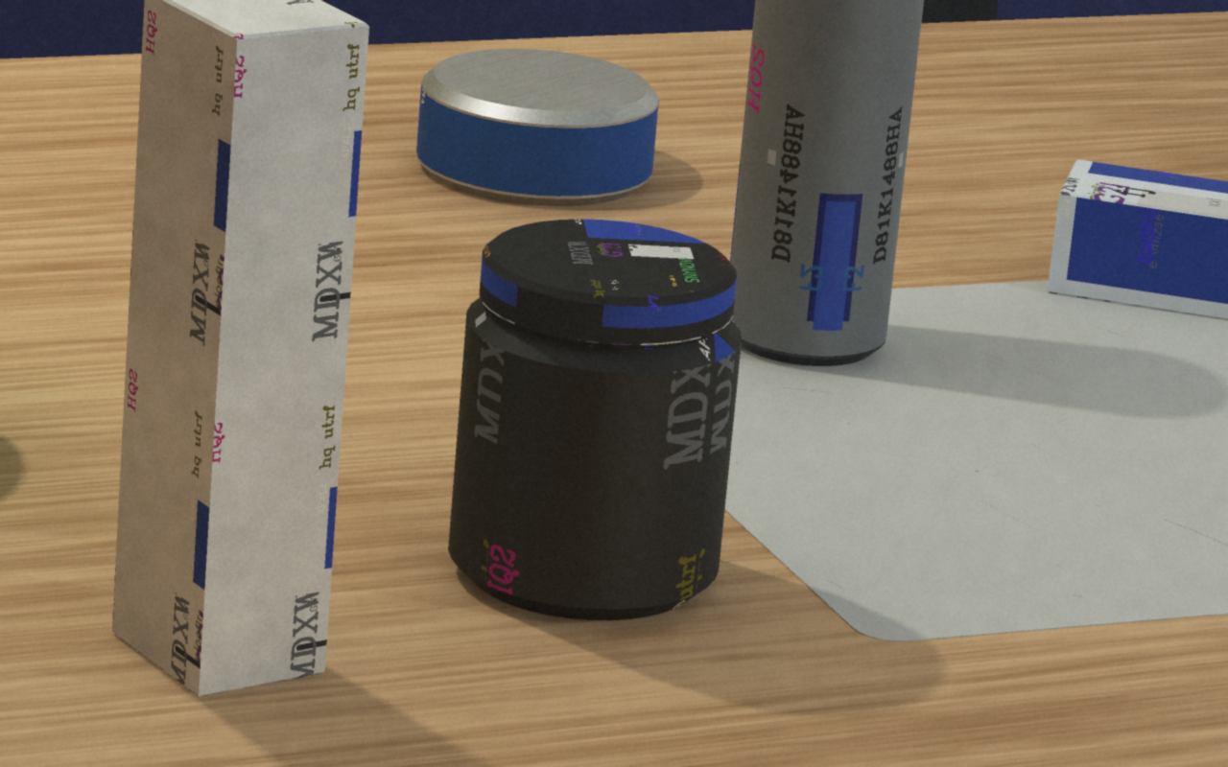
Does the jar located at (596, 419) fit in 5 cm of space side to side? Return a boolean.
false
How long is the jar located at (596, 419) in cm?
11
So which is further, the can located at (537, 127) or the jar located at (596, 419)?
can
